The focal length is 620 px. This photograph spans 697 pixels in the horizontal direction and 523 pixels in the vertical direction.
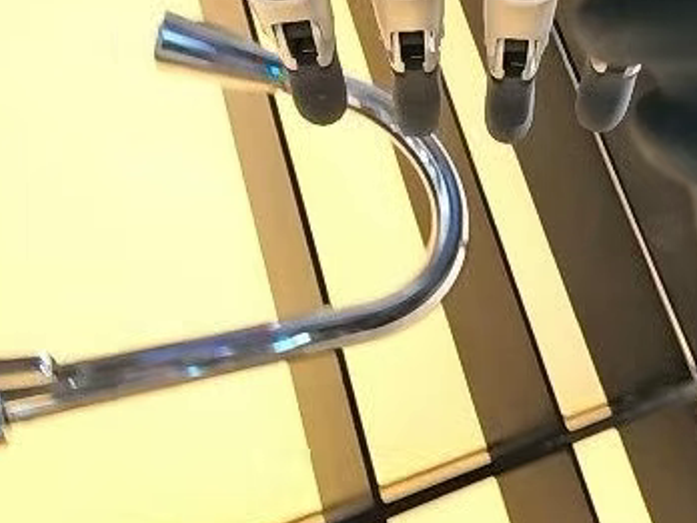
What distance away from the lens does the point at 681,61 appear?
0.184 feet

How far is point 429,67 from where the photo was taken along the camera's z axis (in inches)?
6.83

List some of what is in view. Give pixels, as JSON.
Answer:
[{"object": "chrome faucet", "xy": [303, 335]}]

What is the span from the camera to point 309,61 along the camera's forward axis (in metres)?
0.155

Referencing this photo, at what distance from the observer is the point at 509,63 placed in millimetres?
165

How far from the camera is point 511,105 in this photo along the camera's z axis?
16.7cm

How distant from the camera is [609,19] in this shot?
5.9 centimetres
